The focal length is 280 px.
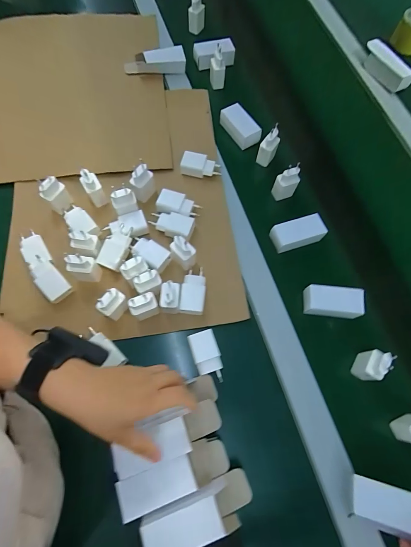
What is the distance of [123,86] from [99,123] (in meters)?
0.106

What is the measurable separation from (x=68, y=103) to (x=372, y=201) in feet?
2.665

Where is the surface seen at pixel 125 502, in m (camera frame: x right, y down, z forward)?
(-0.092, 0.266, 0.317)

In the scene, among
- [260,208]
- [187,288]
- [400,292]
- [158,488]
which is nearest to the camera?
[158,488]

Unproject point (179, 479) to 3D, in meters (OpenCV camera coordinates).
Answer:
(-0.032, 0.250, 0.333)

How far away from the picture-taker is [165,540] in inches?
12.09

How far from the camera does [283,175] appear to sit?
1.751 ft

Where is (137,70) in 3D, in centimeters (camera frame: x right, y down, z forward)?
(-15.2, -45.5, 66.1)

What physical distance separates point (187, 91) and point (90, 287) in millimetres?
489

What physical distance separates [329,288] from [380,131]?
1.612 ft

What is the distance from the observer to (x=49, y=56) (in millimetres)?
700

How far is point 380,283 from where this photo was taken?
779mm

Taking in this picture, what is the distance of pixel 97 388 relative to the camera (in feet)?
0.913

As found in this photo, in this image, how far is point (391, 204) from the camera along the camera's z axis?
2.464 feet

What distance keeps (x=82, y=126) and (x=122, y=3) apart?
451 millimetres

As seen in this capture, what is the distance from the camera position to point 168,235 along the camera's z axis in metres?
0.511

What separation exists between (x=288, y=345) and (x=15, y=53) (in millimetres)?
885

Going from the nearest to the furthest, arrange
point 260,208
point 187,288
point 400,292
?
point 187,288 < point 260,208 < point 400,292

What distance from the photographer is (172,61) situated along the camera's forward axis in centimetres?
64.6

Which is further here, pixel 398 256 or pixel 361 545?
pixel 398 256

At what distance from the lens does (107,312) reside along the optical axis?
1.385ft

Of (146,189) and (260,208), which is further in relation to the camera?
(260,208)

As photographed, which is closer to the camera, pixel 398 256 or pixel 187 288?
pixel 187 288
